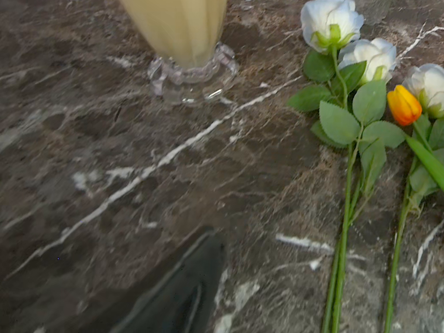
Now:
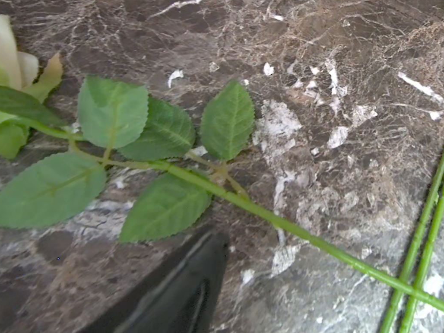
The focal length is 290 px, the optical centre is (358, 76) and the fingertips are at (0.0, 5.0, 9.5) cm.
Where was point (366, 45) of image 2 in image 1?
[242, 220]
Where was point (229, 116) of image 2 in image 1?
out of view
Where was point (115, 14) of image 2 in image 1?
out of view
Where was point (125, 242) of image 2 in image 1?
out of view
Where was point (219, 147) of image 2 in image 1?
out of view
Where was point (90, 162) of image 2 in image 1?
out of view
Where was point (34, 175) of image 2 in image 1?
out of view
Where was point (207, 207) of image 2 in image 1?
out of view
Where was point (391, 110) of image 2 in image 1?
[273, 276]
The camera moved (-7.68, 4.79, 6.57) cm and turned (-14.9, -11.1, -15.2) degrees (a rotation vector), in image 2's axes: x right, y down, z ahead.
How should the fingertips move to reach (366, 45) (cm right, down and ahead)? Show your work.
Match in image 1: (242, 220)
Lens distortion: small
With the camera's turn undone = (242, 220) rotated by (14.9, 11.1, 15.2) degrees = (289, 107)
Disparity in x = 289 − 366 = -77 px
Pixels from centre = 289 − 358 = -69 px
Depth = (focal length × move right − pixels from centre × move ahead) / disparity = (290 × (-7.68) − (-69) × 6.57) / (-77) = (-2227.2 − (-453.33)) / (-77) = -1773.87 / (-77) = 23.0 cm
Right of the camera ≈ 0.6 cm
Down from the camera ≈ -2.3 cm
Offset = (right, down, depth) − fingertips = (0.6, -2.3, 23.0) − (0.0, 5.0, 9.5) = (0.6, -7.3, 13.5) cm
Between the fingers? no
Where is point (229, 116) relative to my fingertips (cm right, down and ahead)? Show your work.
Match in image 1: out of view, so can't triangulate
Estimated depth ≈ 18.9 cm
Right of the camera ≈ -8.4 cm
Down from the camera ≈ 2.4 cm
Offset = (right, down, depth) − fingertips = (-8.4, 2.4, 18.9) − (0.0, 5.0, 9.5) = (-8.4, -2.6, 9.4) cm
Between the fingers? no
